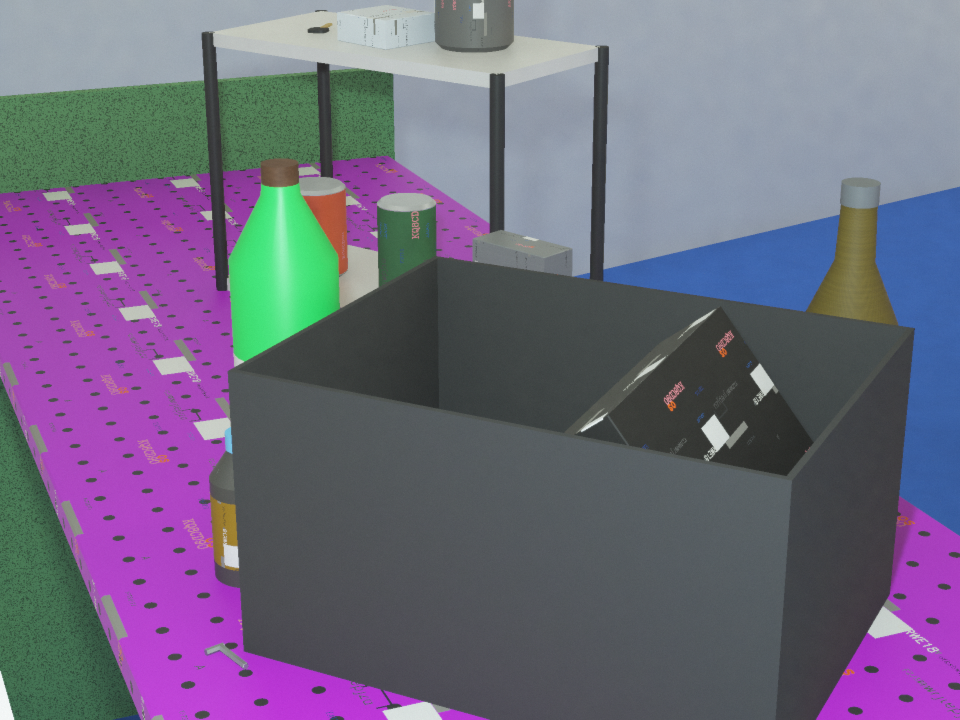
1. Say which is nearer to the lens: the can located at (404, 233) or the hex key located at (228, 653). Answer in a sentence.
In the comparison between the can located at (404, 233) and the hex key located at (228, 653), the closer to the camera is the hex key.
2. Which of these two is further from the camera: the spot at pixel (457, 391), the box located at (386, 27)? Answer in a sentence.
When the spot at pixel (457, 391) and the box located at (386, 27) are compared by camera distance, the farther is the box located at (386, 27).
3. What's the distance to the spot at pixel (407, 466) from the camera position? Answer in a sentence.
Relative to the camera, the spot at pixel (407, 466) sits at a depth of 113cm.
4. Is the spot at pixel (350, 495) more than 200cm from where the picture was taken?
no
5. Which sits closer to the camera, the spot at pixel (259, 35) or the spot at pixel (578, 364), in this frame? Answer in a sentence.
Between the spot at pixel (259, 35) and the spot at pixel (578, 364), the lens is nearest to the spot at pixel (578, 364).
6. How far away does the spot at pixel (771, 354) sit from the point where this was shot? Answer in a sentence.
Along the camera's viewing axis, the spot at pixel (771, 354) is 131cm out.
